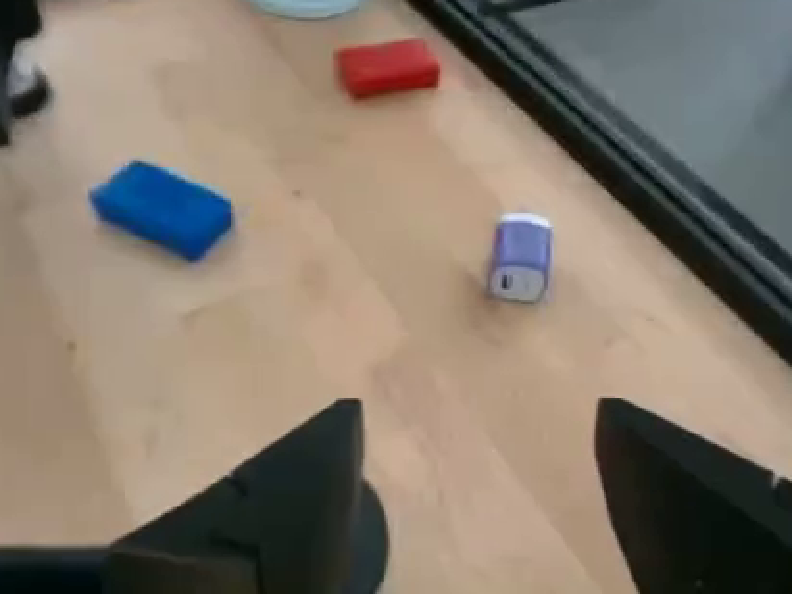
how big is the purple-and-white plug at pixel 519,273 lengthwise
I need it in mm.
Approx. 43 millimeters.
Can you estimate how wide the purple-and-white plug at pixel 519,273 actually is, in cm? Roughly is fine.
Approx. 3 centimeters.
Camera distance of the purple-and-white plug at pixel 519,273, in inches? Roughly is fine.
Approx. 12 inches.
